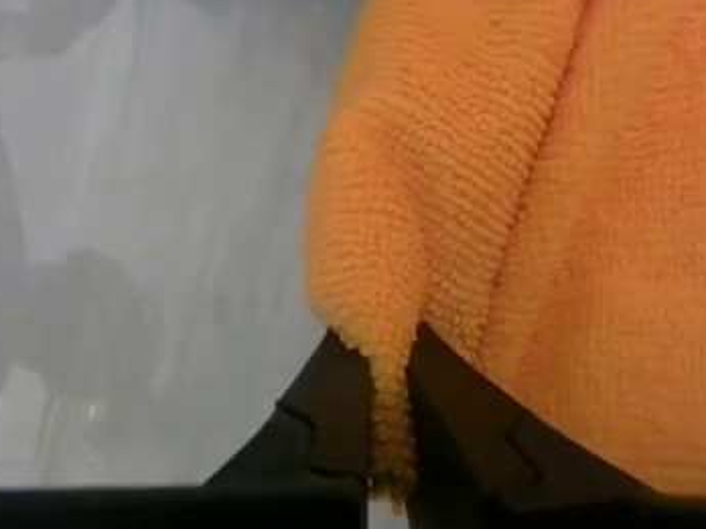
the spot at pixel <518, 378> depth (from camera): 116mm
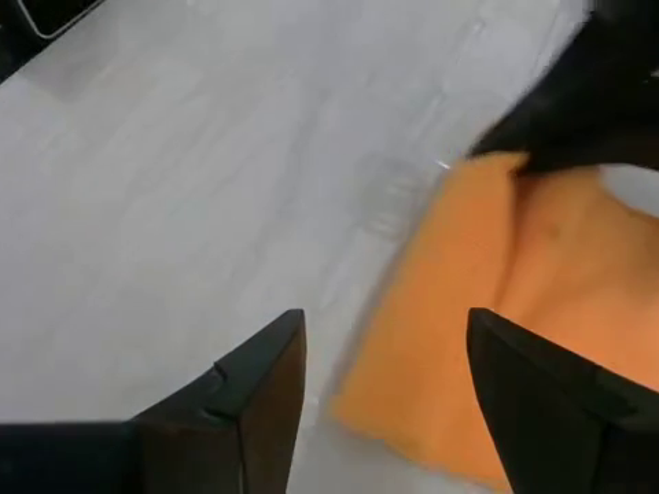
the spot at pixel <418, 423> depth (from camera): 162mm
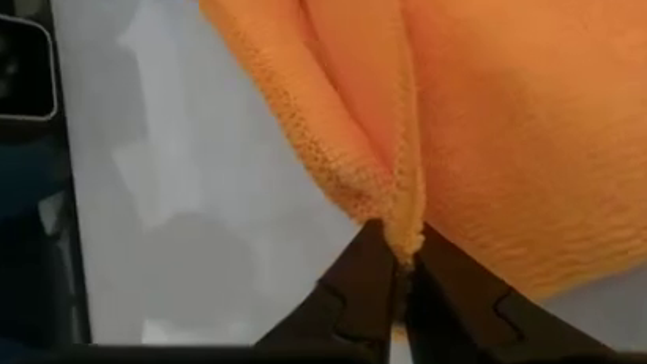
the spot at pixel <370, 194> depth (from camera): 112mm
